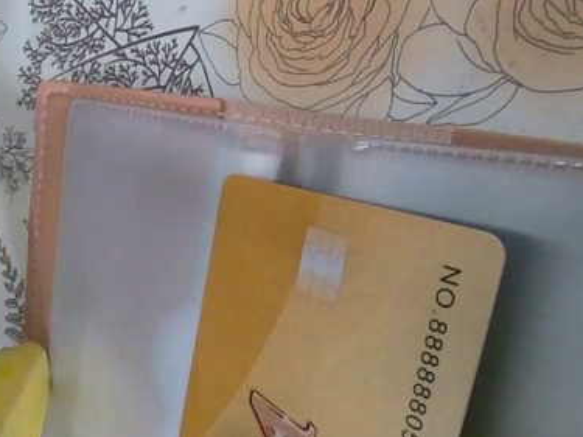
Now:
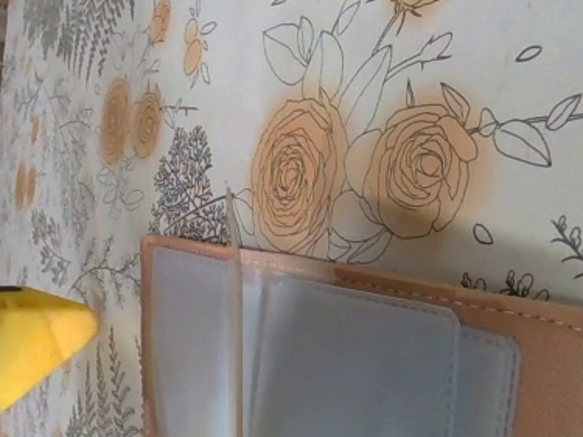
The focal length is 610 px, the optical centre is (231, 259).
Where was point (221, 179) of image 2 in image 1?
[172, 6]
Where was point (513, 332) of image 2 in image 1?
out of view
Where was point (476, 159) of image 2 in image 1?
out of view
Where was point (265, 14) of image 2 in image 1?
out of view
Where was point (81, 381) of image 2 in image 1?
out of view
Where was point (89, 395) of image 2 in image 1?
out of view
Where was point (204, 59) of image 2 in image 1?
out of view
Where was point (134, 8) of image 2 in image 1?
out of view
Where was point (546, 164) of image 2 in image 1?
out of view
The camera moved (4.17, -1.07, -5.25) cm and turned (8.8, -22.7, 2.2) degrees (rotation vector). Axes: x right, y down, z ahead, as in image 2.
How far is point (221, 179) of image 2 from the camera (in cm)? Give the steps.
In image 1: (172, 6)
Lens distortion: small
Without the rotation = (172, 6) rotated by (-8.8, 22.7, -2.2) degrees = (409, 101)
Parallax in x = 409 - 221 = 188 px
Pixels from centre = 409 - 231 = 178 px
Depth = (focal length * move right - pixels from centre * move ahead) / parallax = (610 * 4.17 - 178 * (-5.25)) / 188 = (2543.7 - (-934.5)) / 188 = 3478.2 / 188 = 18.5 cm
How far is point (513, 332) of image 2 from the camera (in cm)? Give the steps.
In image 1: out of view, so can't triangulate
Depth ≈ 9.3 cm
